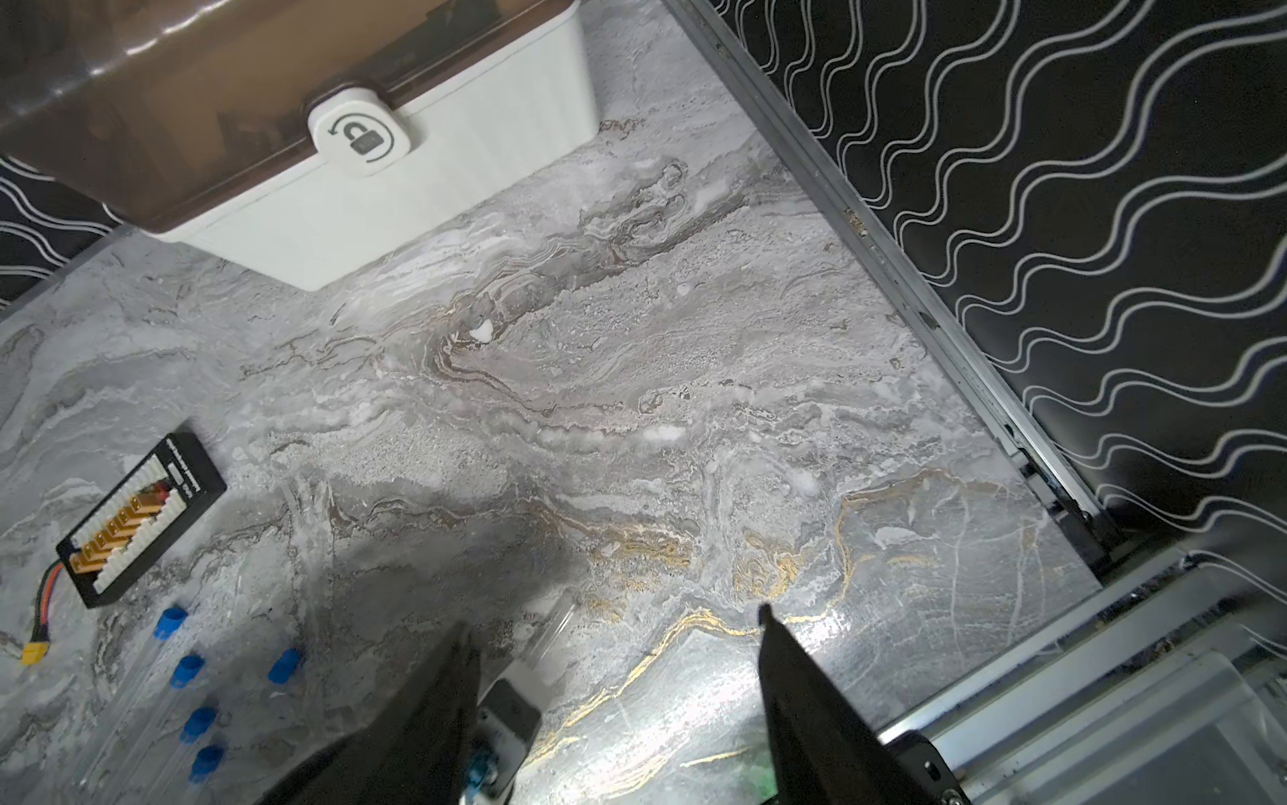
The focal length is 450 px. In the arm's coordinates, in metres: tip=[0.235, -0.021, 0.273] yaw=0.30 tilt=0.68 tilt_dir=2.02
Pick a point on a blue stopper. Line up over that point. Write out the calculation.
Blue stopper: at (283, 669)
Where the gripper would land: (667, 538)
Error right in the picture ≈ -0.311 m
Error up in the picture ≈ -0.101 m
Picture right, in the arm's axes = (cos(yaw), sin(yaw)) = (cos(0.30), sin(0.30)) = (0.955, 0.296)
Picture up, in the arm's axes = (-sin(yaw), cos(yaw)) = (-0.296, 0.955)
Move = error right * picture right + error up * picture up = -0.311 * (0.955, 0.296) + (-0.101) * (-0.296, 0.955) = (-0.267, -0.189) m
Goal = tip + move = (0.235, -0.021) + (-0.267, -0.189) = (-0.032, -0.210) m
Distance to move = sqrt((-0.267)^2 + (-0.189)^2) = 0.327 m
Lined up already (within 0.02 m)? 0.327 >= 0.02, so no
